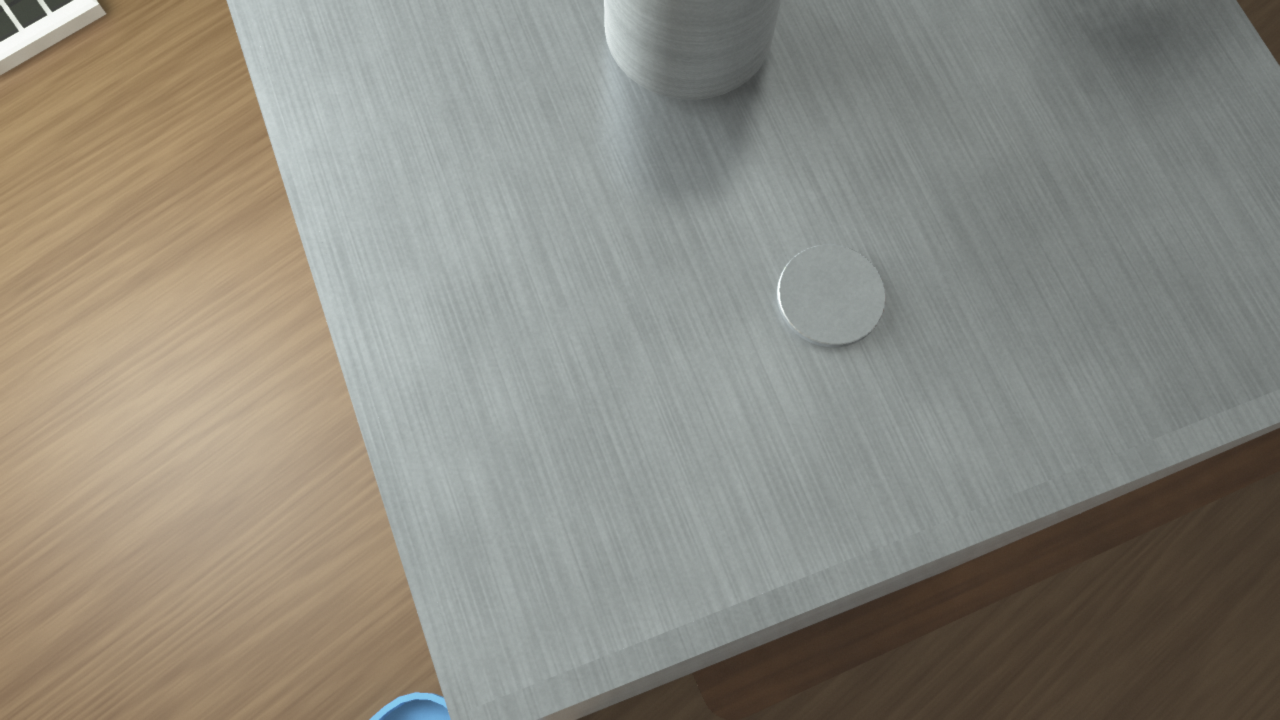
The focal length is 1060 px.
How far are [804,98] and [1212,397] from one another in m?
0.104

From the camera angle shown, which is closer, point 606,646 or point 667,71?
point 606,646

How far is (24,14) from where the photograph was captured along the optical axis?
25.26 inches

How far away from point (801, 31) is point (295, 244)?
17.50 inches

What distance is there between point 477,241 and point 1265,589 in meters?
0.521

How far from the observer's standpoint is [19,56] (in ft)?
2.111

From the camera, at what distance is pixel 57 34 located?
2.128 ft

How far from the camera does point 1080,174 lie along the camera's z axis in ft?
0.751

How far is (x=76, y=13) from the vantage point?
64.7cm

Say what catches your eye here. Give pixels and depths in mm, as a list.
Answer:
- coin (831, 295): 217 mm

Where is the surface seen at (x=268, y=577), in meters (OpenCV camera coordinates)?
(-0.195, 0.114, 0.556)

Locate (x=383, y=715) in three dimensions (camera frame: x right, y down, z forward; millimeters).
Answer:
(-127, 175, 523)

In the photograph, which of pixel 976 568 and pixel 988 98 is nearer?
pixel 988 98

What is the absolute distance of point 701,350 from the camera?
21.5 cm

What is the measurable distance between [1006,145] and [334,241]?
146mm

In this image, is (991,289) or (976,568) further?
(976,568)

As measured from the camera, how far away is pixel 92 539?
560 mm

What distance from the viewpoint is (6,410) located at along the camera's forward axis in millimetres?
582
